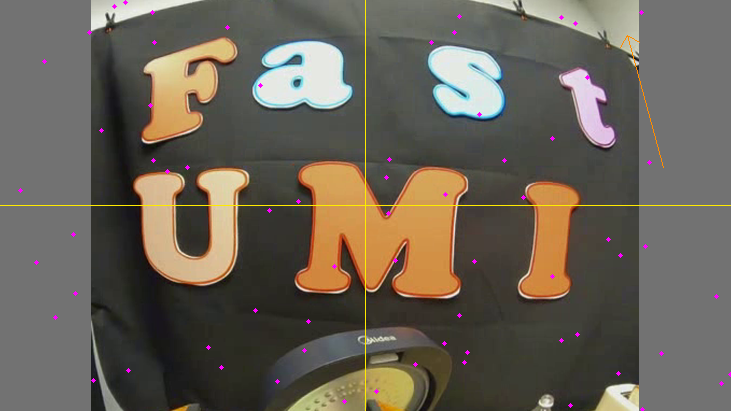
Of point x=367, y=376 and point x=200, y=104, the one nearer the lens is point x=367, y=376.
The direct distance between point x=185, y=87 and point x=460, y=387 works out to 111 centimetres.
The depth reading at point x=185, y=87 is 78 centimetres.
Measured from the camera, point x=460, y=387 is 70 centimetres away.
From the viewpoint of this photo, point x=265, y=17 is 81 centimetres away.
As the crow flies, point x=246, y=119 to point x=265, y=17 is 37 centimetres.
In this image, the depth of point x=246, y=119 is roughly 77 centimetres.
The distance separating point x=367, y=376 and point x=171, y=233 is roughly 68 centimetres.
